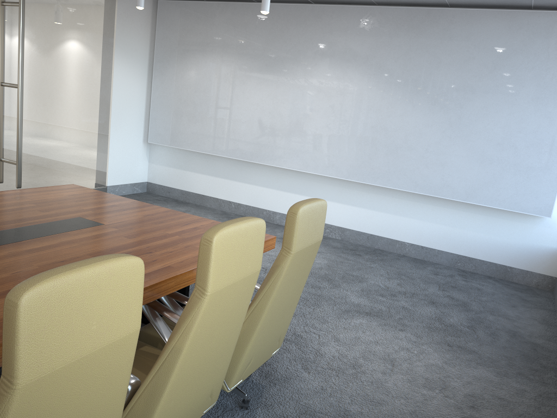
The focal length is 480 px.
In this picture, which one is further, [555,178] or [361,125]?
[361,125]

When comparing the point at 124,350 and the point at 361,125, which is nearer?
the point at 124,350

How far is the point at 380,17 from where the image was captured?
671cm

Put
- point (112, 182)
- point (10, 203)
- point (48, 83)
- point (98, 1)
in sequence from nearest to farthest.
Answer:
point (10, 203)
point (48, 83)
point (98, 1)
point (112, 182)

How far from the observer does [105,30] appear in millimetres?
7675

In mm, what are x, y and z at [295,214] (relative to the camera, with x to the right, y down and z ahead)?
(91, 30, 2557)

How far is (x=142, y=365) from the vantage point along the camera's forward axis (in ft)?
8.57

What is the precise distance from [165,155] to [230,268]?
735cm

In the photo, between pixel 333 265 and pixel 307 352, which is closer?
pixel 307 352

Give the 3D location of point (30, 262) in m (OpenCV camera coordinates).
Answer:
(-1.36, 0.29, 2.65)

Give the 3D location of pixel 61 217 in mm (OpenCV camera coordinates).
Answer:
(-1614, 67, 3583)

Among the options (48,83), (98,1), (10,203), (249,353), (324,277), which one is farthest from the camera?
(98,1)

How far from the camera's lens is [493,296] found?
5.85 metres

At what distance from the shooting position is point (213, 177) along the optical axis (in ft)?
28.1

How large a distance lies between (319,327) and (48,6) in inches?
228

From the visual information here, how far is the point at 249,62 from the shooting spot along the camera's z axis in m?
7.72

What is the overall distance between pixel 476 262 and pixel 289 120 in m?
3.45

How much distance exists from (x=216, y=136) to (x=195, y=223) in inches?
176

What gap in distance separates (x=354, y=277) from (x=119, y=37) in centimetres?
550

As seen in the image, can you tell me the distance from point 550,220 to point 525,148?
1.01 metres

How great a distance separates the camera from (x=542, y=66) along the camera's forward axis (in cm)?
591

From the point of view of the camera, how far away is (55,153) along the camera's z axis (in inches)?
288

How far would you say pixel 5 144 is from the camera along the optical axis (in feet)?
21.6
